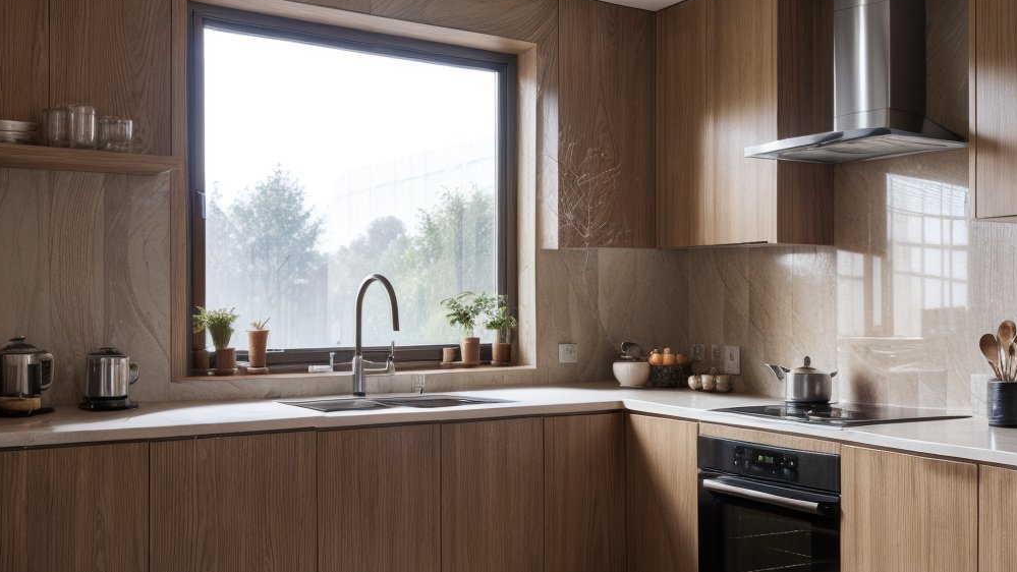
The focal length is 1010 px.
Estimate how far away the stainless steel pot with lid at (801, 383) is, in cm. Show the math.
Endpoints: (773, 373), (836, 373)
Physical span ~ 21.4 cm
Span in the image = 836 - 773 = 63 px
Distance = focal length * physical span / span in the image = 1010 * 21.4 / 63 = 343.1 cm
